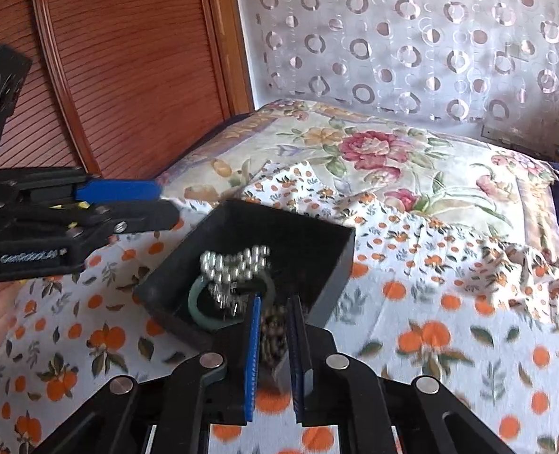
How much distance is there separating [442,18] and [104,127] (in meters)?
1.834

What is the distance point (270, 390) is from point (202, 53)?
1.252 m

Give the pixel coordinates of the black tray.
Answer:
[337,254]

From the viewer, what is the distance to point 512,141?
1.385 m

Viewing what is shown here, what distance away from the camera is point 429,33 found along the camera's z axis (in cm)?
129.9

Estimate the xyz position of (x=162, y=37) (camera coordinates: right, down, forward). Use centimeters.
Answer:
(-42.8, -70.6, 84.6)

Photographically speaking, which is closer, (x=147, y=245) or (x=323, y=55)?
(x=147, y=245)

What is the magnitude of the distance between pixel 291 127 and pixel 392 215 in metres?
0.621

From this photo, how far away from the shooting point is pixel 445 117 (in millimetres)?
1591

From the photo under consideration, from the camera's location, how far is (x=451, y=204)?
0.714 meters

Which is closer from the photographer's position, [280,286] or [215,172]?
[280,286]

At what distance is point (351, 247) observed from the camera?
0.221m

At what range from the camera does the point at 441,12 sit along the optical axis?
3.821ft

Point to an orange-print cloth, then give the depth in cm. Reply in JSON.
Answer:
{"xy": [441, 339], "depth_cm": 19.1}

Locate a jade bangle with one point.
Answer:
(196, 309)

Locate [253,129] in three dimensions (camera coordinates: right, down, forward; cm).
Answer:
(-10.3, -39.3, 112.4)

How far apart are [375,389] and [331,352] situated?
21mm

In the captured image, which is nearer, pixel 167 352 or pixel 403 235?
pixel 167 352

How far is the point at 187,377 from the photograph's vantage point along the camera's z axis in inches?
2.66

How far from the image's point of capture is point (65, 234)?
0.096 meters
